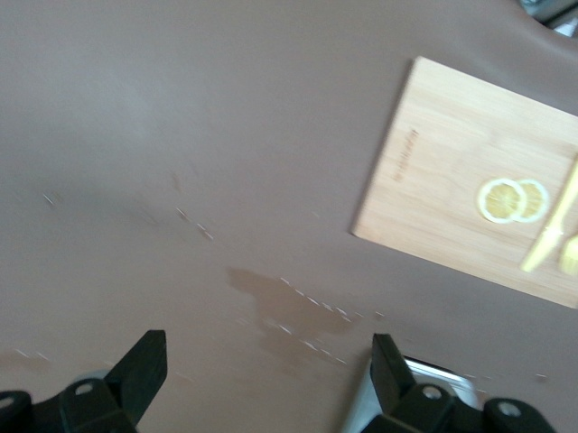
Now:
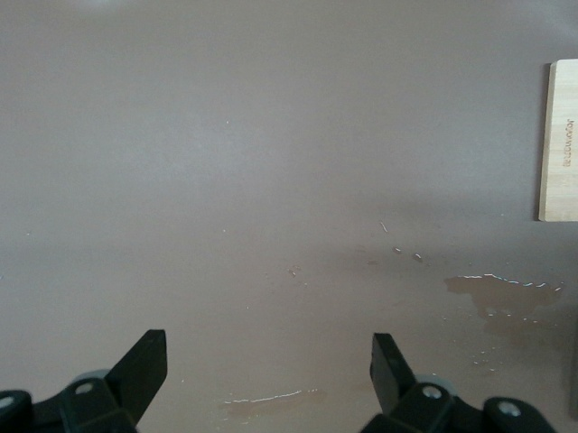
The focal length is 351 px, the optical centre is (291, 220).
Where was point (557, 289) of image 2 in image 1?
[350, 319]
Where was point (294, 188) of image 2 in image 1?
[81, 99]
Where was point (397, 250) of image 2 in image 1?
[183, 216]
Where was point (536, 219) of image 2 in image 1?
[348, 231]
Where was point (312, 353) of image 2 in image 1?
[45, 309]
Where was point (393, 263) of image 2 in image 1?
[173, 230]
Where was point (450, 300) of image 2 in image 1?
[228, 296]
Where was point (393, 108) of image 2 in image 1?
[226, 45]
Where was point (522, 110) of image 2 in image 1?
[370, 101]
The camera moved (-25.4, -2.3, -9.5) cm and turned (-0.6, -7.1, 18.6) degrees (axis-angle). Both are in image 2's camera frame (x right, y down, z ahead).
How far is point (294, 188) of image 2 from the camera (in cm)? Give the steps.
Same point in image 1: (81, 99)
Lens distortion: small
With the camera's turn undone = (81, 99) rotated by (0.6, 7.1, -18.6) degrees = (110, 165)
Disparity in x = 110 − 294 = -184 px
Pixels from centre = 110 − 291 = -181 px
Depth = (focal length × move right − pixels from centre × move ahead) ÷ disparity = (351 × (-25.4) − (-181) × (-9.5)) ÷ (-184) = (-8915.4 − 1719.5) ÷ (-184) = -10634.9 ÷ (-184) = 57.8 cm
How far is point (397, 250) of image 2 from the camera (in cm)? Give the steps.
Same point in image 1: (183, 216)
Lens distortion: small
With the camera's turn undone = (183, 216) rotated by (0.6, 7.1, -18.6) degrees = (232, 239)
Disparity in x = 232 − 397 = -165 px
Pixels from centre = 232 − 291 = -59 px
Depth = (focal length × move right − pixels from centre × move ahead) ÷ disparity = (351 × (-25.4) − (-59) × (-9.5)) ÷ (-165) = (-8915.4 − 560.5) ÷ (-165) = -9475.9 ÷ (-165) = 57.4 cm
